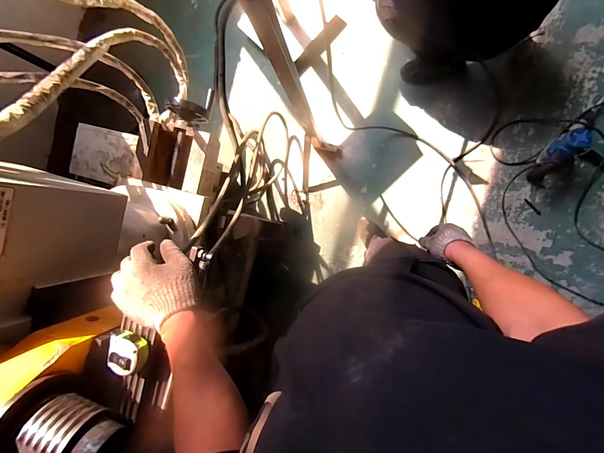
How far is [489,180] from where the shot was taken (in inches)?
51.46

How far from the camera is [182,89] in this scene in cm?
118.4

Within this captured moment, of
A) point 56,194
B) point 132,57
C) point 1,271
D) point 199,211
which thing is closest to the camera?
point 1,271

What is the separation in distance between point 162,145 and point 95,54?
1.014ft

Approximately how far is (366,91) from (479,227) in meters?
0.85

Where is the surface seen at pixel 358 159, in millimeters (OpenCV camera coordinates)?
(285, -340, 1430)

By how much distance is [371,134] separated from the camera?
4.612ft

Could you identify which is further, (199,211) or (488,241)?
(488,241)

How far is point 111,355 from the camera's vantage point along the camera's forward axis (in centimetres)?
44.8

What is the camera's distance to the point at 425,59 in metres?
1.29

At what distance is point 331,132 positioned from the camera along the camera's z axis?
56.77 inches

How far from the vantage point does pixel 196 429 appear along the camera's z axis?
15.02 inches

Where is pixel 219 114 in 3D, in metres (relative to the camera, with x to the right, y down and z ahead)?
(-0.442, -0.604, 1.517)

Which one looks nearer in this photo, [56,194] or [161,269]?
[161,269]

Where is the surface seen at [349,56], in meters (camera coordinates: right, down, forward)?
(0.242, -0.860, 1.425)

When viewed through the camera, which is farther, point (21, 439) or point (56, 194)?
point (56, 194)

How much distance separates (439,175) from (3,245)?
1462 mm

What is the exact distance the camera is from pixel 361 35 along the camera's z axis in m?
1.43

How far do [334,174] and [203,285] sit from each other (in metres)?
0.82

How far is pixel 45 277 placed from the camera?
0.52 m

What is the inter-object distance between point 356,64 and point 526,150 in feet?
2.93

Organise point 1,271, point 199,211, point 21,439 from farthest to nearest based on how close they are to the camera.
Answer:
1. point 199,211
2. point 1,271
3. point 21,439

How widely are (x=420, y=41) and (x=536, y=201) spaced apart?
0.89 metres
